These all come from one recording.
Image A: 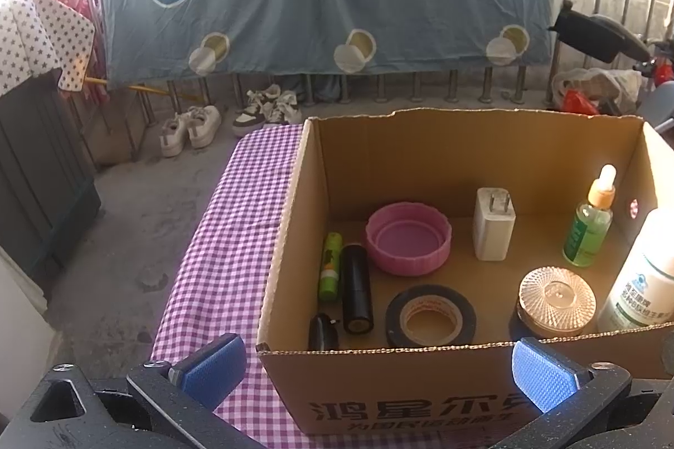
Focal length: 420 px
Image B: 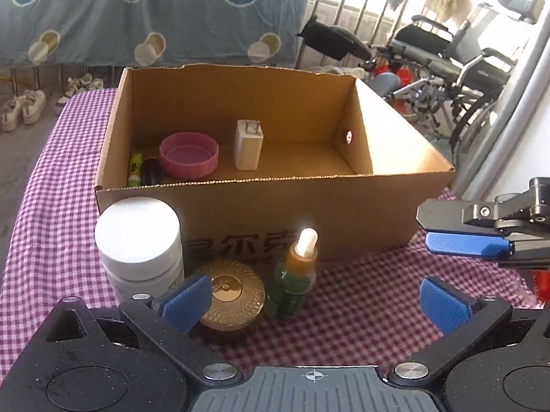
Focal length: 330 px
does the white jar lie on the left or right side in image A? right
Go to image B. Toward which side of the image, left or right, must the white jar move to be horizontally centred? right
